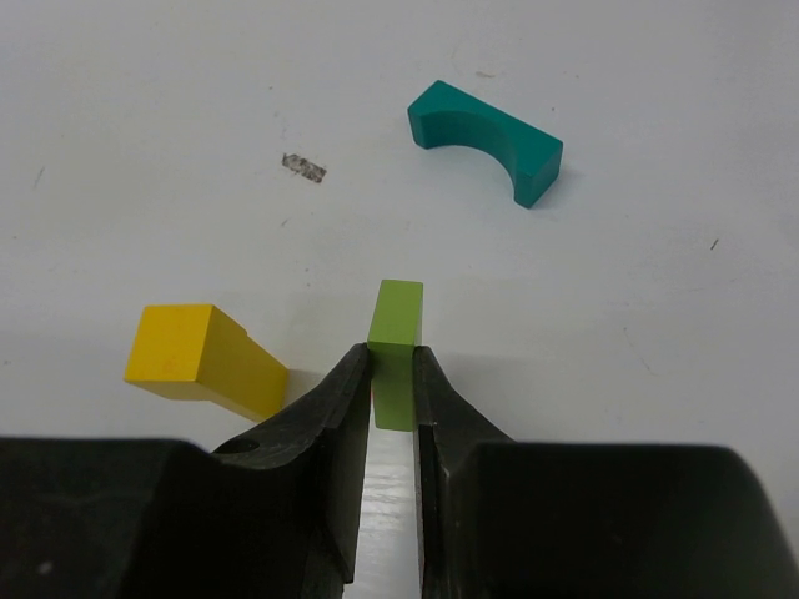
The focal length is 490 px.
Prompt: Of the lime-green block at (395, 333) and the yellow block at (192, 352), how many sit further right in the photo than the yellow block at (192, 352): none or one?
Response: One

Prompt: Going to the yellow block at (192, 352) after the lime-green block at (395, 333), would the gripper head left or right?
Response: Left

